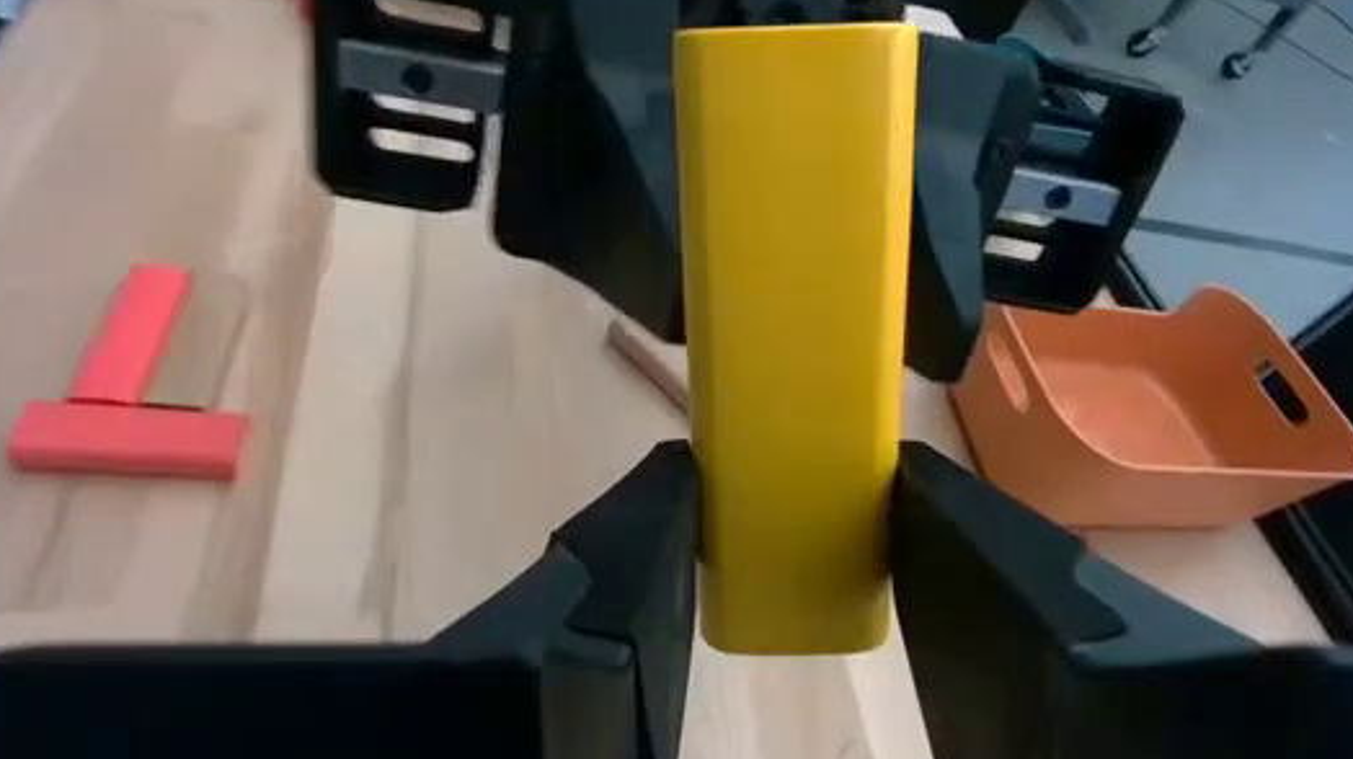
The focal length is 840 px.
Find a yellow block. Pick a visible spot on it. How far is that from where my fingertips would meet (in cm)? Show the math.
Where the fingertips would meet: at (793, 472), depth: about 10.9 cm
Yellow block: at (796, 91), depth: about 8.3 cm
Ahead = object depth - fingertip depth = 8.3 - 10.9 = -2.6 cm
Right of the fingertips: about -0.2 cm
Down from the fingertips: about -4.2 cm
Total distance = sqrt(ahead^2 + right^2 + down^2) = sqrt((-2.6)^2 + (-0.2)^2 + (-4.2)^2) = 4.9 cm
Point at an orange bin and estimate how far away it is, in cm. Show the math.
Pixel: (1147, 416)
Edges: (964, 427), (1327, 396)
Size in pixels = sqrt((1327 - 964)^2 + (427 - 396)^2) = 364 px
True size: about 21.2 cm
Distance = focal length * true size / size in pixels = 840 * 21.2 / 364 = 48.9 cm
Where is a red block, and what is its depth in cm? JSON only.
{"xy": [125, 352], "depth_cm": 33.6}
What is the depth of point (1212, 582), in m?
0.46
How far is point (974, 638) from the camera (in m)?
0.07
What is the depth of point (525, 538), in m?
0.35
